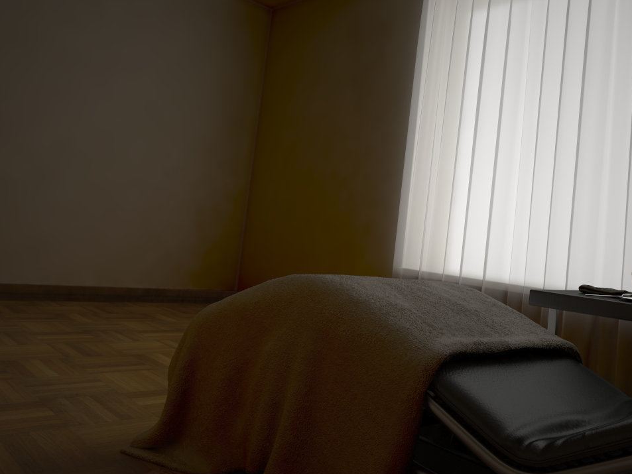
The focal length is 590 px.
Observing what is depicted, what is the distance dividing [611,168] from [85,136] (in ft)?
10.4

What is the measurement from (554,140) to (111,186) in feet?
9.36

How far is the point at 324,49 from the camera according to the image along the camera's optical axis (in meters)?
4.26

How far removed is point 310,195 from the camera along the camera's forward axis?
167 inches

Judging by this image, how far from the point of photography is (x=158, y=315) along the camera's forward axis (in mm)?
3754

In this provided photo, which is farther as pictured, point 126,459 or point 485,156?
point 485,156

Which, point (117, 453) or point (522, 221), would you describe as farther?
point (522, 221)

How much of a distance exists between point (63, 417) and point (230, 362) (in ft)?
2.10

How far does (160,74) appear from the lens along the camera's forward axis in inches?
165

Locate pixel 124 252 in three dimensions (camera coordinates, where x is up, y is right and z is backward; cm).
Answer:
(-11, -135, -415)

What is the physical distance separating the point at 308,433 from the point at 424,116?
254cm

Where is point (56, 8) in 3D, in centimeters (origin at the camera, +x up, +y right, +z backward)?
(148, -169, -368)

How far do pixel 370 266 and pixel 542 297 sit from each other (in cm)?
211

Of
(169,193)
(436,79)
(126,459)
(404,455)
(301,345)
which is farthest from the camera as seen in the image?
(169,193)

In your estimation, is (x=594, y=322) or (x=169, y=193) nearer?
(x=594, y=322)

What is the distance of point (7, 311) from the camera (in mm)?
3266

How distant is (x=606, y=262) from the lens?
2600 millimetres

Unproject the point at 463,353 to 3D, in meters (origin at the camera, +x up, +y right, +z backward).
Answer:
(-0.22, 0.27, -1.11)

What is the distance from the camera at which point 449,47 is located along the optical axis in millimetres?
3308

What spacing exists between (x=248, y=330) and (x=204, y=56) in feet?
11.5

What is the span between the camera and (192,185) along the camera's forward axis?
4.46 meters

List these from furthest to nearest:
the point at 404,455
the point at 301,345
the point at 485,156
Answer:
the point at 485,156, the point at 301,345, the point at 404,455

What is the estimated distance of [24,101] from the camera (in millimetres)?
3620
